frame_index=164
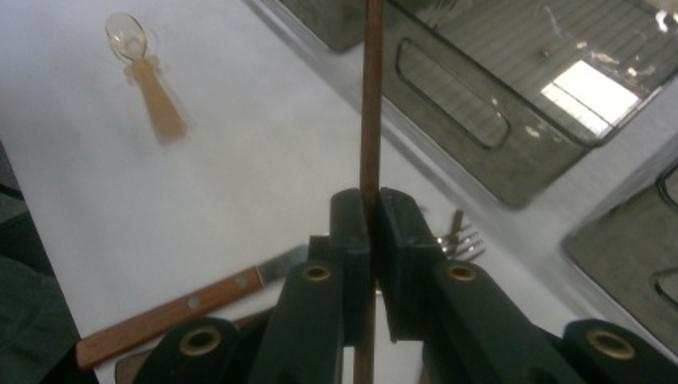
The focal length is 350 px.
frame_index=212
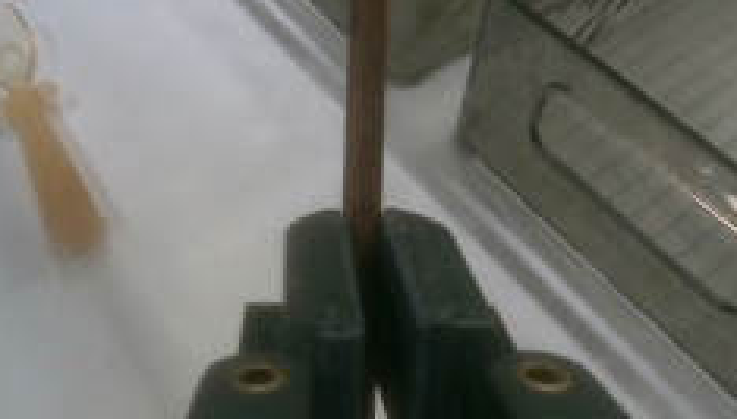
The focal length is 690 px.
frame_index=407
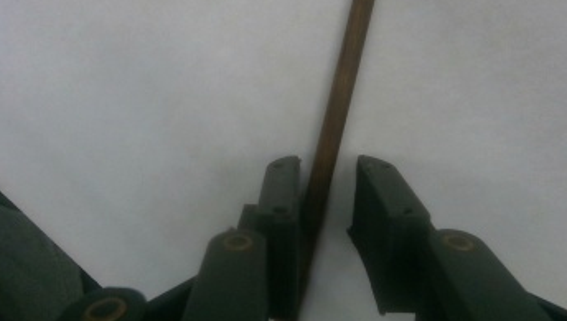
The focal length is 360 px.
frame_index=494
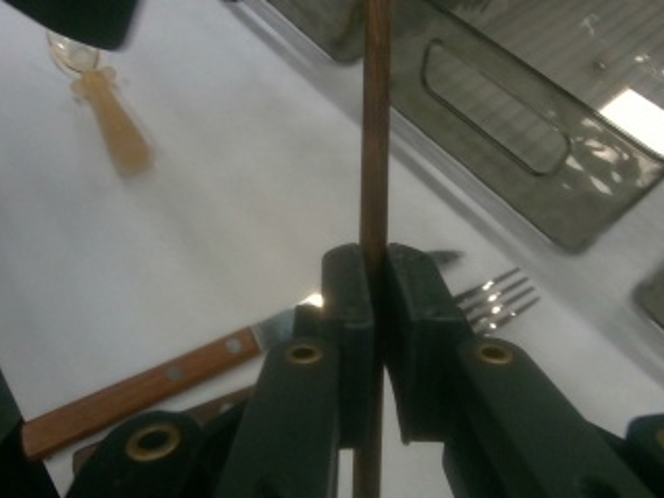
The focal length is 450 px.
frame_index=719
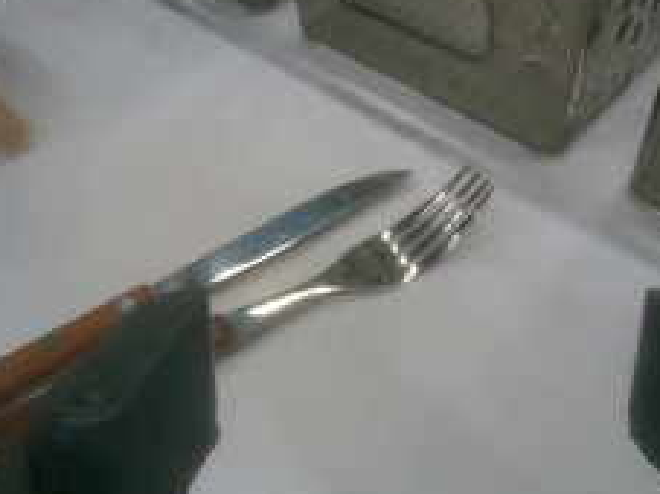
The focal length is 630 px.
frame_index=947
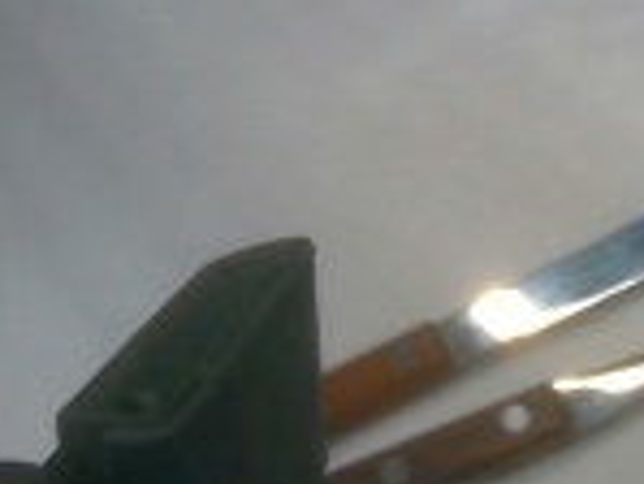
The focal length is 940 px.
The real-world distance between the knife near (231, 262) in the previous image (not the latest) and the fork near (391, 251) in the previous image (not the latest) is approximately 5.9 cm.
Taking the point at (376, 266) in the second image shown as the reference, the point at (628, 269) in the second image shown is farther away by 14.1 cm.
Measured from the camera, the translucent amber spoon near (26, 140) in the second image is 26.2 cm away.
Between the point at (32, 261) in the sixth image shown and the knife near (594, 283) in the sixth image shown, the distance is 15.3 cm.
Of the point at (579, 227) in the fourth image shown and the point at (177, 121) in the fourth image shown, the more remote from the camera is the point at (177, 121) in the fourth image shown.
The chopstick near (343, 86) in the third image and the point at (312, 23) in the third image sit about 2.1 cm from each other.
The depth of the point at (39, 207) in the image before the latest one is 27.2 cm.
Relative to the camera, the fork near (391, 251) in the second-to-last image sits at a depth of 23.1 cm.
